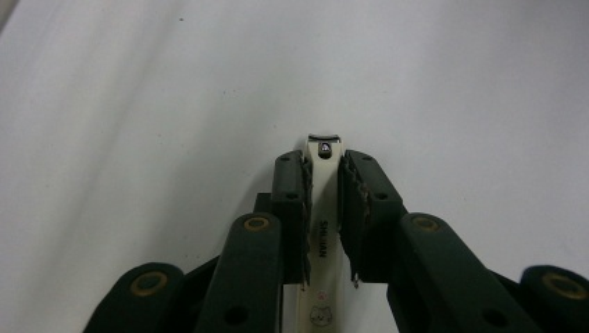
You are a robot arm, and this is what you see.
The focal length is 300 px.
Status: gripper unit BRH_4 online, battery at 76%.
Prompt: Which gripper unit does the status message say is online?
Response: BRH_4

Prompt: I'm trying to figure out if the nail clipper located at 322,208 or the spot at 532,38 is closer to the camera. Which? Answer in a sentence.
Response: I'd say the nail clipper located at 322,208.

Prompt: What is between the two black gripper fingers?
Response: A nail clipper

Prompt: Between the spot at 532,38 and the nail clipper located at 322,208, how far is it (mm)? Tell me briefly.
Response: Roughly 112 millimetres.

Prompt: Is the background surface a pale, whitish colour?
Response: Yes, the surface is a pale, whitish colour.

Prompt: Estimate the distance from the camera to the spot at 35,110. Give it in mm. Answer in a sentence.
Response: The camera is 114 millimetres from the spot at 35,110.

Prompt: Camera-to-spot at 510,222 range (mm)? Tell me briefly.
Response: Approximately 109 millimetres.

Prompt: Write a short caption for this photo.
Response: Robot gripper holding a nail clipper

